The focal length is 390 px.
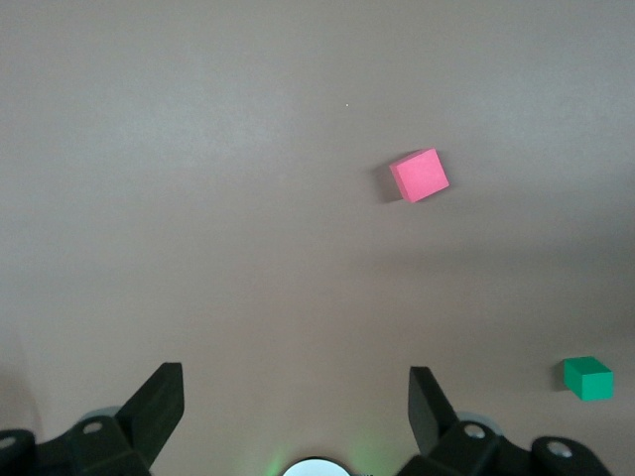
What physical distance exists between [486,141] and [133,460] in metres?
0.62

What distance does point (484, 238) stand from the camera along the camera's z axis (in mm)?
627

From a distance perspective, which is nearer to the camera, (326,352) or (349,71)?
(349,71)

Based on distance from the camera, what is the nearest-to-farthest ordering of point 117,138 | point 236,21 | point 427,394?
point 427,394 → point 236,21 → point 117,138

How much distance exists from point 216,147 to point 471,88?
40.1 centimetres

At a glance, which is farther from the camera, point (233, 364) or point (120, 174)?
point (233, 364)

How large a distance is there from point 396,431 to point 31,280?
0.70 meters

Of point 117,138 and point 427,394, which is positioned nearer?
point 427,394

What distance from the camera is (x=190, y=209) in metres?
0.63

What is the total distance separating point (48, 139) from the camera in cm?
60.7

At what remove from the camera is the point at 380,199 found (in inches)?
24.30

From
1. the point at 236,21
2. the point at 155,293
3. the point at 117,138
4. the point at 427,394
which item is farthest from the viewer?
the point at 155,293

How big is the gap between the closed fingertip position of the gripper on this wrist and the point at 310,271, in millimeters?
482

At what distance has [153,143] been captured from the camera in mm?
605

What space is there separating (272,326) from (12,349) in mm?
476

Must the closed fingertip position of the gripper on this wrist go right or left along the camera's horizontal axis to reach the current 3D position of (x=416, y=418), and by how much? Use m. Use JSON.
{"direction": "right", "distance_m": 0.045}

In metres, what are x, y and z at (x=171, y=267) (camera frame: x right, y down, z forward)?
(-0.253, 0.042, 0.649)

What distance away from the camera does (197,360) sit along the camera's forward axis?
0.69 meters

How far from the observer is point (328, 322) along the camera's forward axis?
2.180 feet

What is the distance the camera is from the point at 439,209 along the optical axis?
0.62 meters

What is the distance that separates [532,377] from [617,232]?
28.4 cm

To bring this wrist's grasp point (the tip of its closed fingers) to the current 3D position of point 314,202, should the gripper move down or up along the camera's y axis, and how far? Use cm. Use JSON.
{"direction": "up", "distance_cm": 12.6}

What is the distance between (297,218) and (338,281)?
0.13 meters

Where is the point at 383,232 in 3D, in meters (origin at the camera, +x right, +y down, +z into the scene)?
(0.102, -0.016, 0.628)

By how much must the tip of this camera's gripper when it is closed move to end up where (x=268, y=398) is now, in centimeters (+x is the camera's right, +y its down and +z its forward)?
(-8.5, 22.2, 53.5)

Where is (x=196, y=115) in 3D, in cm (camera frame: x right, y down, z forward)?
(-19.2, -19.7, 59.5)

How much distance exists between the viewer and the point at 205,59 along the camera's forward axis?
1.891 feet
